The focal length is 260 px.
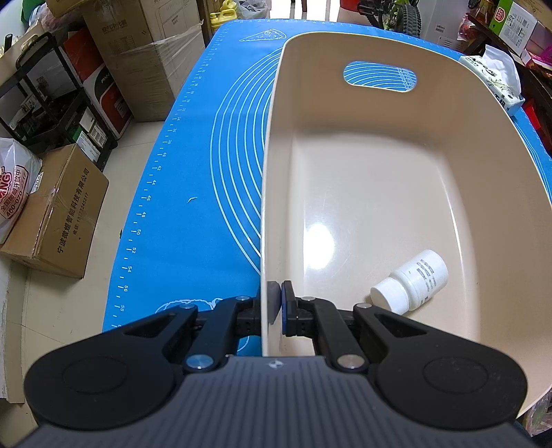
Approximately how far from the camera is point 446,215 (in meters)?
0.229

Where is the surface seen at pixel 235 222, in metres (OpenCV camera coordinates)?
(-0.039, -0.002, 0.239)

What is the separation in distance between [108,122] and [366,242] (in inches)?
41.96

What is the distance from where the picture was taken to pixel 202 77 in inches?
13.42

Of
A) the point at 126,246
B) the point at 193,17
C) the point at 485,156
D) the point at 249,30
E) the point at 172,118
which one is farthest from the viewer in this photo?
the point at 193,17

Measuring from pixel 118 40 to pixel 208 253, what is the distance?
2.831ft

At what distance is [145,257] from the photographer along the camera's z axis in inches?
8.92

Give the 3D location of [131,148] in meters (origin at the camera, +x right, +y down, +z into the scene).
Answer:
(-0.594, -0.312, 0.896)

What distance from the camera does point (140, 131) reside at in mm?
931

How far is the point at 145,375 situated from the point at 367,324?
6.8cm

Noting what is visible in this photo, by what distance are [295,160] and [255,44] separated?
0.294 m

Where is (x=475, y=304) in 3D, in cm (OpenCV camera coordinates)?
(18.9, 7.6, 18.2)

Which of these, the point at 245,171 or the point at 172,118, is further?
the point at 172,118

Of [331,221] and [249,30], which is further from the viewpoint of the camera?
[249,30]

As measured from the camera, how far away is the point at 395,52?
19.1cm

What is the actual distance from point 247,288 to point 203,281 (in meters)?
0.040

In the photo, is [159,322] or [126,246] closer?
[159,322]

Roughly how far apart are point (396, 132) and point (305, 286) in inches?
8.23

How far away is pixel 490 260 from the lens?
0.577 feet

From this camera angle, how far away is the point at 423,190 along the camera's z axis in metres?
0.244

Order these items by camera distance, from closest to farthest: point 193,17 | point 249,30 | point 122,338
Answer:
1. point 122,338
2. point 249,30
3. point 193,17

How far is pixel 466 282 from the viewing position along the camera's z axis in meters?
0.197

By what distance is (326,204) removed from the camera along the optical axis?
0.241 m
